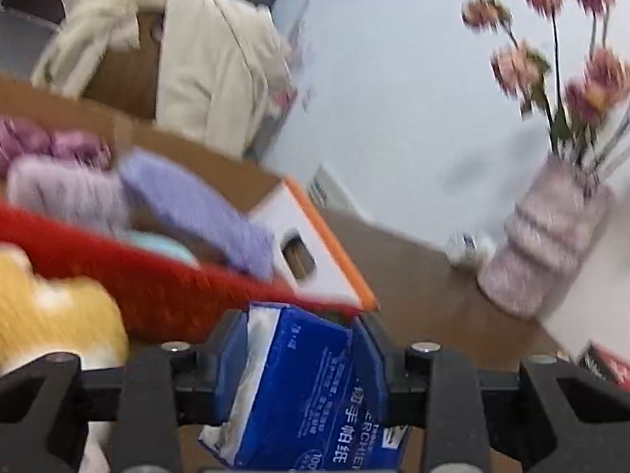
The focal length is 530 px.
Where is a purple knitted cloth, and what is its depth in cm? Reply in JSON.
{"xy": [177, 195], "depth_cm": 38.9}
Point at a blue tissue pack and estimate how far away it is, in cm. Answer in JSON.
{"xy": [299, 414], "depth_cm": 13.5}
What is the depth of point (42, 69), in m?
1.014
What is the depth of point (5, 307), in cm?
22.2
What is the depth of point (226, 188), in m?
0.538
